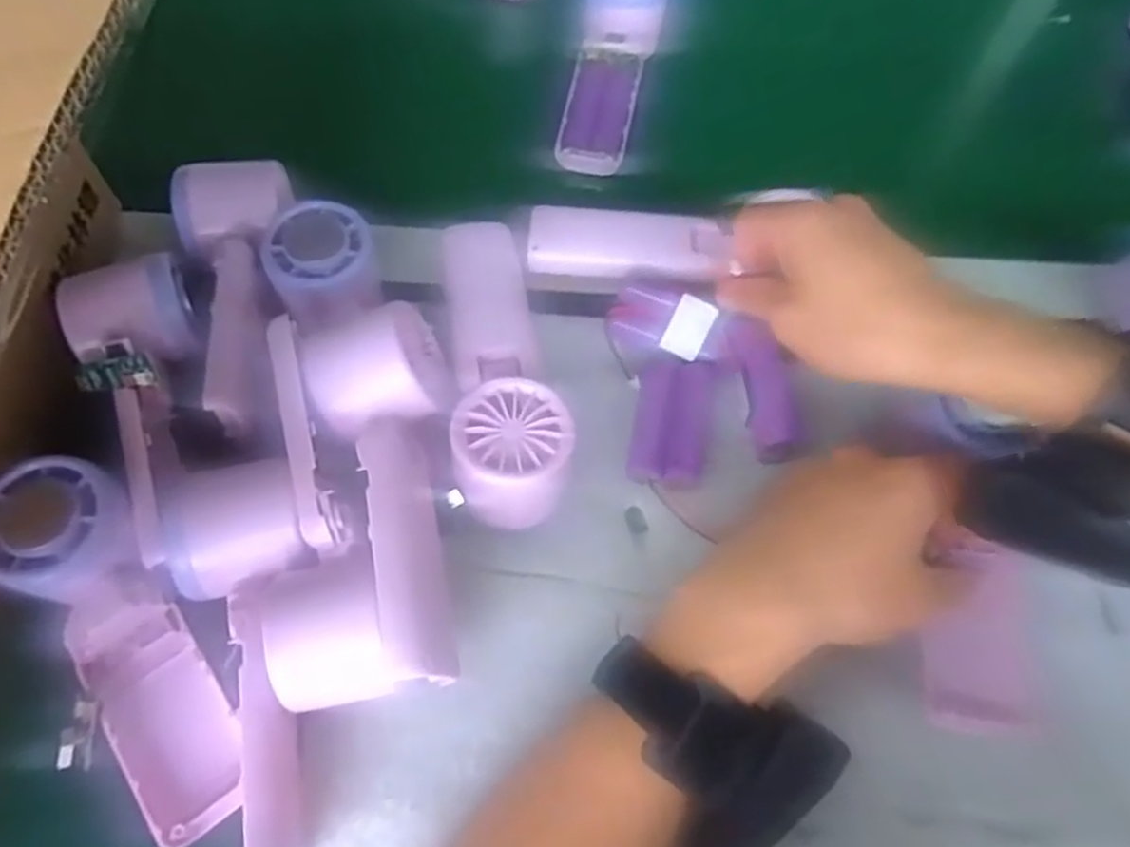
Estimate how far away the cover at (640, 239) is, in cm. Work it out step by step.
Edges: (526, 240), (730, 254)
Real span ≈ 11.1 cm
Span in the image = √((730 − 526)² + (254 − 240)²) = 204 px
Focal length ≈ 760 px
Depth = focal length × real span / span in the image = 760 × 11.1 / 204 = 41.4 cm
